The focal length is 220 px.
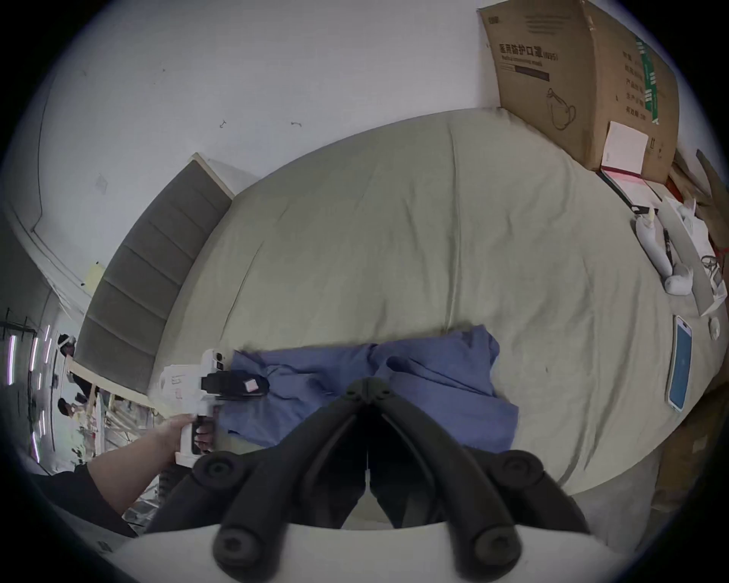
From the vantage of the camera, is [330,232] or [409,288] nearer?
[409,288]

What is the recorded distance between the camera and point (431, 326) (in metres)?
0.269

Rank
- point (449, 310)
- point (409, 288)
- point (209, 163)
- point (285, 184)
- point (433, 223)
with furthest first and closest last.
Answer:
1. point (209, 163)
2. point (285, 184)
3. point (433, 223)
4. point (409, 288)
5. point (449, 310)

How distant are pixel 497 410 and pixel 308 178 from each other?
31.77 inches

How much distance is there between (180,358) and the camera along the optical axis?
1.538 feet

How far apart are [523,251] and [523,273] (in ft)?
0.132

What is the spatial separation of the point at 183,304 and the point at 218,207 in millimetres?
632

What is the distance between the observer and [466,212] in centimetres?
34.4

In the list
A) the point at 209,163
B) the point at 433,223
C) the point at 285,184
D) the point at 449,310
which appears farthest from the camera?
the point at 209,163

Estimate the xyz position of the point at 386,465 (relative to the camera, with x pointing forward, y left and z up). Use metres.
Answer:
(0.071, -0.009, -0.073)

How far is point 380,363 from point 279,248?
1.268 ft

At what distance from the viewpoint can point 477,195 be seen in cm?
35.6

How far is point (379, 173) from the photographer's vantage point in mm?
515

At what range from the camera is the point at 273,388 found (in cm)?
30.3

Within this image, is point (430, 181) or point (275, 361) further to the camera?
point (430, 181)

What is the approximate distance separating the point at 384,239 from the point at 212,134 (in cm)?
115.4

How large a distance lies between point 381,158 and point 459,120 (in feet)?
1.258

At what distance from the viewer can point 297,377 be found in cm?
28.9

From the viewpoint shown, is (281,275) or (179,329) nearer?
(281,275)

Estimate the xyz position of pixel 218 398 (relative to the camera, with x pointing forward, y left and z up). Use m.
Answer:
(0.288, 0.254, -0.185)

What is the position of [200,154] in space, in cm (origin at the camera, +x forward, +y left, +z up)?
(81.4, 92.5, 77.6)

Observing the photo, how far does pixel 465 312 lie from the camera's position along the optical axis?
261mm

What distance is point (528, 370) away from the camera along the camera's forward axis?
7.64 inches
